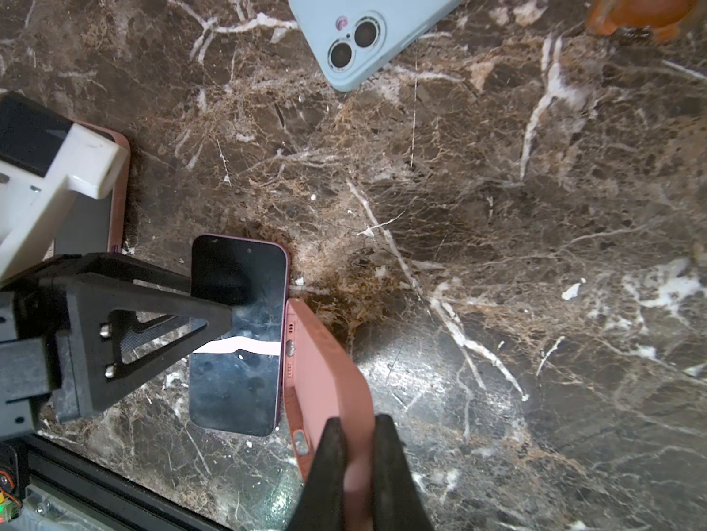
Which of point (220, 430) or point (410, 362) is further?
point (220, 430)

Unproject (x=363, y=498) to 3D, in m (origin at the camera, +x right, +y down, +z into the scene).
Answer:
(0.003, 0.055, 0.075)

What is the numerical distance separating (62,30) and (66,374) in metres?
0.291

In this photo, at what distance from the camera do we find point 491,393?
0.619 ft

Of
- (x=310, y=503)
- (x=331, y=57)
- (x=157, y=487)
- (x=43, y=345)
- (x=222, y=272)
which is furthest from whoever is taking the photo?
(x=157, y=487)

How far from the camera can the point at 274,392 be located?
0.230 metres

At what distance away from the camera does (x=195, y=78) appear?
228mm

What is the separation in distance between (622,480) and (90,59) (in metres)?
0.484

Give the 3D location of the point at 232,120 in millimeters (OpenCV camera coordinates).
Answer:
(-90, -101, 222)

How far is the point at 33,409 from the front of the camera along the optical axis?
0.141 m

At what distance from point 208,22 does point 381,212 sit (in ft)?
0.604

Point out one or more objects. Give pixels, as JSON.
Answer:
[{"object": "pale pink case", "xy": [117, 184]}]

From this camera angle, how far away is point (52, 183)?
149 millimetres

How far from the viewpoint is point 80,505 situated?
1.092ft

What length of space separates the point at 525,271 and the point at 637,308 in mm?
59

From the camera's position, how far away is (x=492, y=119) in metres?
0.170

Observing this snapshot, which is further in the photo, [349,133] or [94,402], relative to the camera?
[349,133]

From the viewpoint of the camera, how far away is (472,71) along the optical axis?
0.170m
